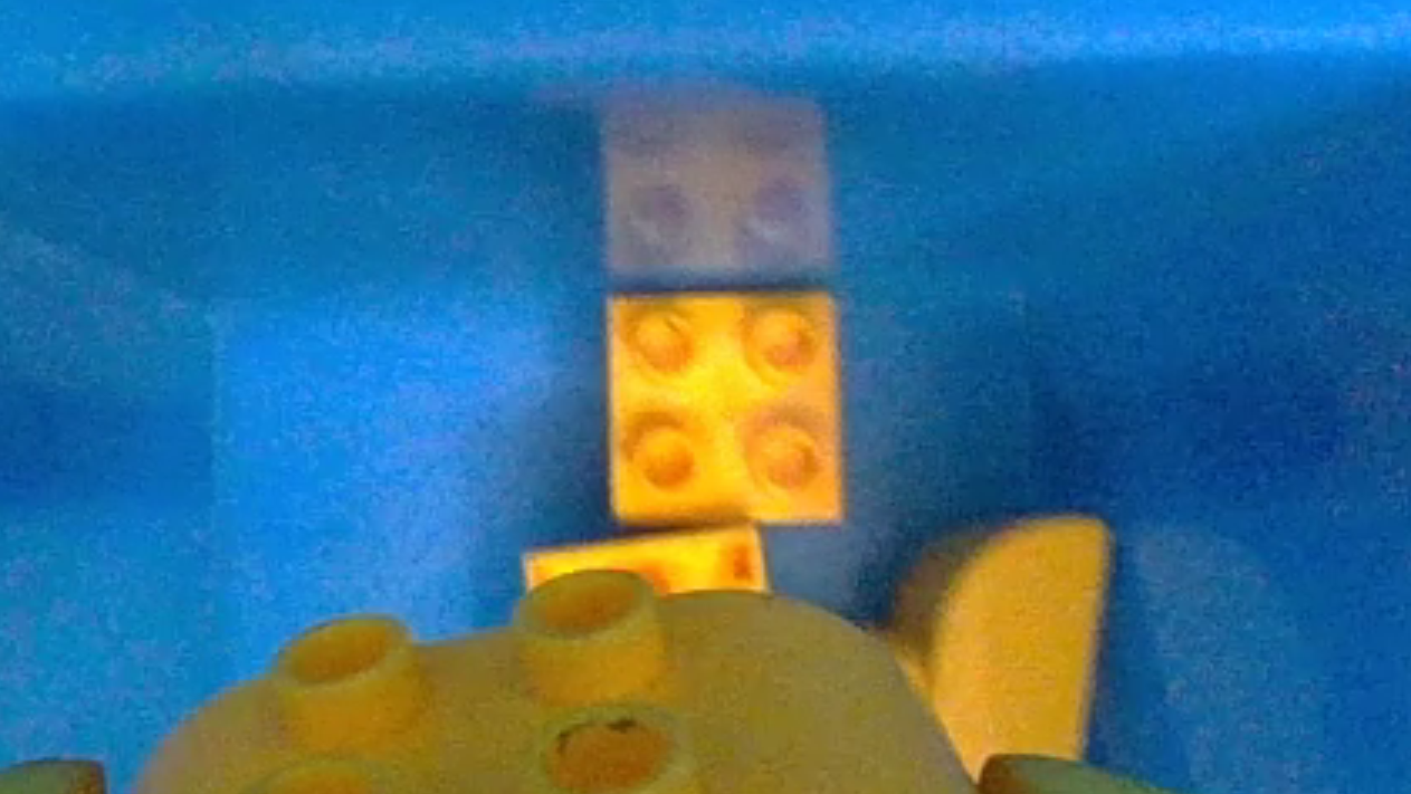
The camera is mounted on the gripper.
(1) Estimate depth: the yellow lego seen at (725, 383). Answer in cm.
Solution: 18.1 cm
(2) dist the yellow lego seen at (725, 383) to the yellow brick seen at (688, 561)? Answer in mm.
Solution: 25 mm
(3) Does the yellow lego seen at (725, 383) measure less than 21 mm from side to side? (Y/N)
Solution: N
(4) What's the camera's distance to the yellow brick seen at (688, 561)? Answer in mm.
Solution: 178 mm
